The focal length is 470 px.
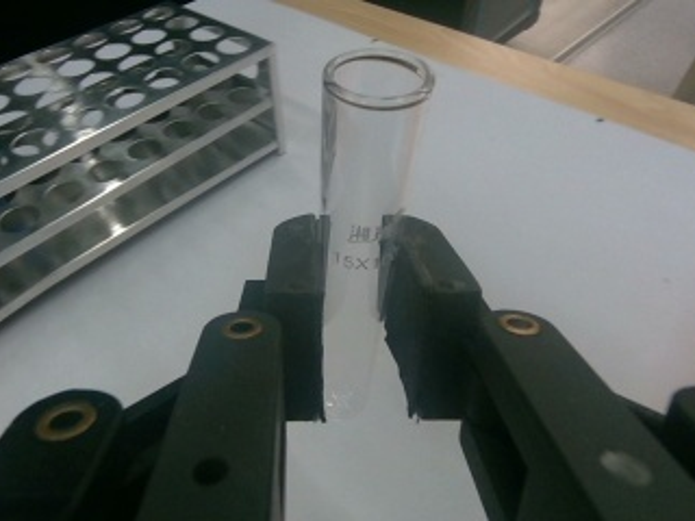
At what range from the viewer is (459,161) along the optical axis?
1.008ft

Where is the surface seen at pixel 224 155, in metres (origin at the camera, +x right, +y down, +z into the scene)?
(-0.075, -0.064, 0.282)

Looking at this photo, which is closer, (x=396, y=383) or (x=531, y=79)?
(x=396, y=383)

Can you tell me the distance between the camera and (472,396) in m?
0.080

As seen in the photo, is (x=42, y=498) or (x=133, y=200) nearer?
(x=42, y=498)

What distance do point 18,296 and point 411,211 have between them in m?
0.208

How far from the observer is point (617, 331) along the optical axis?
8.86 inches

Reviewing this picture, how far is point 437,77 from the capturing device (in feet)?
1.243

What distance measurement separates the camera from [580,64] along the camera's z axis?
1780 millimetres

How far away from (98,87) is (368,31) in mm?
321

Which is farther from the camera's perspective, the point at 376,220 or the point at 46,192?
the point at 46,192

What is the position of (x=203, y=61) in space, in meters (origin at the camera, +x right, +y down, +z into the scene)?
(-0.077, -0.105, 0.245)

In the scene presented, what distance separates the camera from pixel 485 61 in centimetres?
43.5

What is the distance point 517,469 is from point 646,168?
0.299m

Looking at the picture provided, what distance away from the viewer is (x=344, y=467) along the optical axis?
18.2cm

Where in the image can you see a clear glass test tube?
(368, 194)

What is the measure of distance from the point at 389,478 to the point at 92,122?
0.199 m

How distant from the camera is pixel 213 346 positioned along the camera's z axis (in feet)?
0.221
